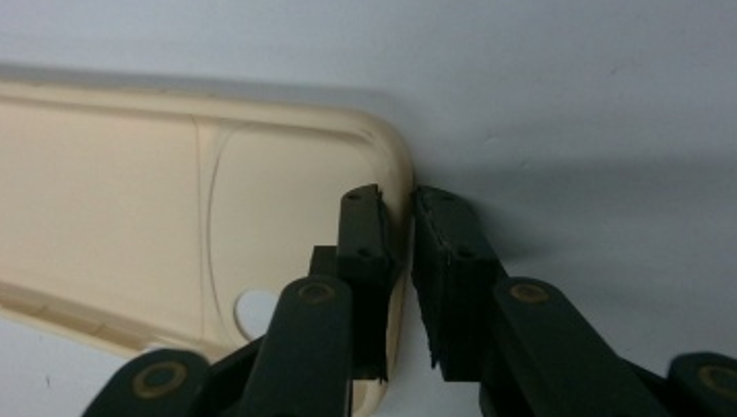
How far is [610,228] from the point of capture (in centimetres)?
9.6

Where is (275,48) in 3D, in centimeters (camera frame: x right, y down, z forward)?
(-2.2, -3.8, 10.6)

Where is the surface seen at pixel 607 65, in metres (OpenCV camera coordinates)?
(0.047, -0.028, 0.088)

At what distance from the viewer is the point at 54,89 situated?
12.3 cm

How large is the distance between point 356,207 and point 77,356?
0.445ft

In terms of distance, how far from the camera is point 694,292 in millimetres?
94

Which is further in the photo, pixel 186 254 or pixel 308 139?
pixel 186 254

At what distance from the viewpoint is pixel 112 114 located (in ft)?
0.41

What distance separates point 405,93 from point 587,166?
42 mm

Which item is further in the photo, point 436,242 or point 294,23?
point 294,23

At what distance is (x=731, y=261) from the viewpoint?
91 mm

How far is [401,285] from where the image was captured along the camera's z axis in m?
0.11

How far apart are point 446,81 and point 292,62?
0.04 m

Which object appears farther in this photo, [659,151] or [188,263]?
[188,263]

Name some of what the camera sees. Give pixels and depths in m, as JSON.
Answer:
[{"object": "phone case", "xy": [131, 217], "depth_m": 0.132}]

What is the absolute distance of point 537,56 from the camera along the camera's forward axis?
91 millimetres

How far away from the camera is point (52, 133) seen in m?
0.13

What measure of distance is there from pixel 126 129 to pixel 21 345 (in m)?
0.11
